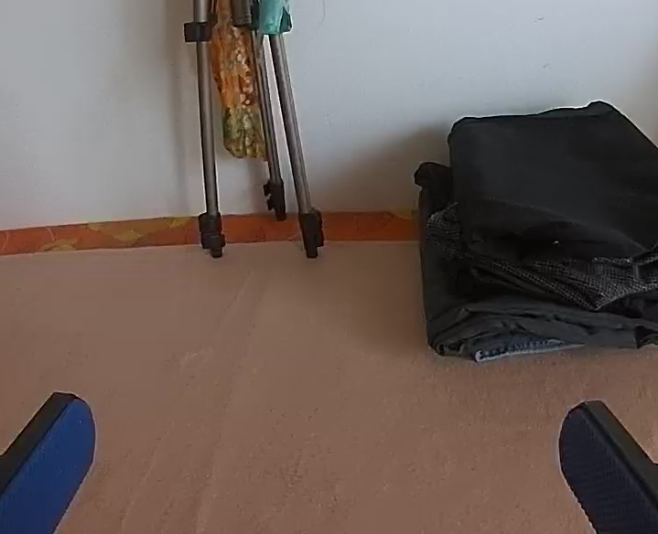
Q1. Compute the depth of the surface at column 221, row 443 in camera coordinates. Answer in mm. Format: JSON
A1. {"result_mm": 389}

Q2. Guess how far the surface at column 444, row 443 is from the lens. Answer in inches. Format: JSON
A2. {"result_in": 14.7}

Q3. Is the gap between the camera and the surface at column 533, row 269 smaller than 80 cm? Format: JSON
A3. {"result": true}

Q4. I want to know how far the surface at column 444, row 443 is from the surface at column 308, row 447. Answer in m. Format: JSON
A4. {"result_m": 0.093}

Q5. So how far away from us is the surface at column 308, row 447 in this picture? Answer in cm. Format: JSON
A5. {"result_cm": 38.2}

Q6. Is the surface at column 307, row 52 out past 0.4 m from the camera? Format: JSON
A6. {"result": true}

